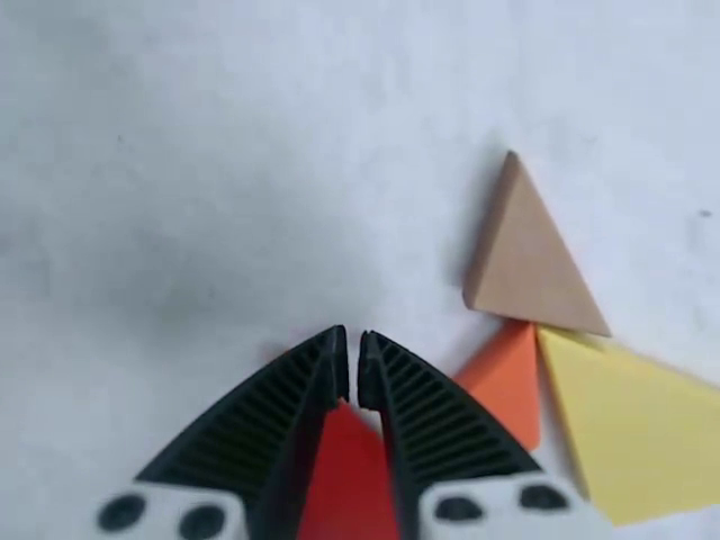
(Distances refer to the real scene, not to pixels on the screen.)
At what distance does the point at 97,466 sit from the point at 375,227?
112 mm

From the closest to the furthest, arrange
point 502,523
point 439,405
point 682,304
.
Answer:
1. point 502,523
2. point 439,405
3. point 682,304

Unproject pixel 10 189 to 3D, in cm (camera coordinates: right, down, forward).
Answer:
(-8.1, -1.8, 11.4)

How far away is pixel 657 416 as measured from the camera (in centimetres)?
12.2

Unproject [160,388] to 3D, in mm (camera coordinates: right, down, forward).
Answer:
(-56, 32, 136)

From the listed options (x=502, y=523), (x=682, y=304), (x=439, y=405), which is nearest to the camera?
(x=502, y=523)

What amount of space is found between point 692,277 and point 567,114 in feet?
0.159

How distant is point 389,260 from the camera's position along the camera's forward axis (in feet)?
0.384

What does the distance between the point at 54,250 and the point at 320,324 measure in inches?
2.55

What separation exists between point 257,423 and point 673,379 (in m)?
0.094

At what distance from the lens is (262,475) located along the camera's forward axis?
8.2cm

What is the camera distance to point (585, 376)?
11.8 centimetres

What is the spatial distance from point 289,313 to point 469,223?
0.159ft

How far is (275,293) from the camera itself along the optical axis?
0.122 m

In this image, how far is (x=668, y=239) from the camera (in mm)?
111

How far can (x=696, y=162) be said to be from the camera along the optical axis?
10.4 cm

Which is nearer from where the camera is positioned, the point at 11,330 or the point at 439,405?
the point at 439,405

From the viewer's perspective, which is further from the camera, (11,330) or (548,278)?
(11,330)

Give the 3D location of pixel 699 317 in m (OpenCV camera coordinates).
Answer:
(0.077, 0.011, 0.119)

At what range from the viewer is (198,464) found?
85 millimetres

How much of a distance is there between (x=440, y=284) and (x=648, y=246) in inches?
1.81

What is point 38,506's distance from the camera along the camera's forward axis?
0.521 feet

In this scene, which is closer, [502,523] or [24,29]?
[502,523]
